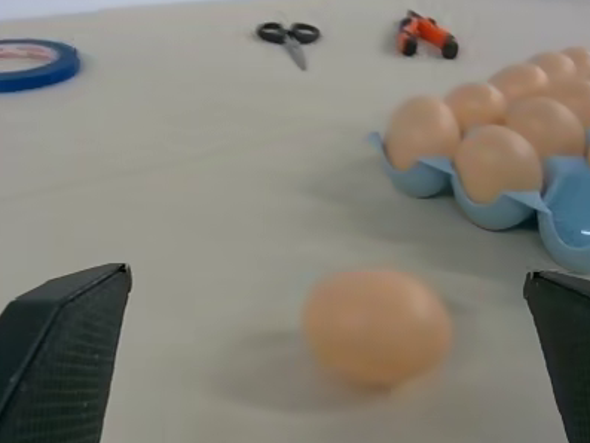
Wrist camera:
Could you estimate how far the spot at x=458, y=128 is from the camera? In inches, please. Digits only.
12.1
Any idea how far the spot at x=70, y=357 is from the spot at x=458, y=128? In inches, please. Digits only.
10.5
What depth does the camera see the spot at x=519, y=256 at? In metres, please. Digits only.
0.282
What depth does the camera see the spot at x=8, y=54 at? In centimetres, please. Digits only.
51.7
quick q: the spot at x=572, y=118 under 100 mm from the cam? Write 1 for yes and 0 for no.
0
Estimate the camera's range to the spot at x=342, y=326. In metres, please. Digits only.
0.172
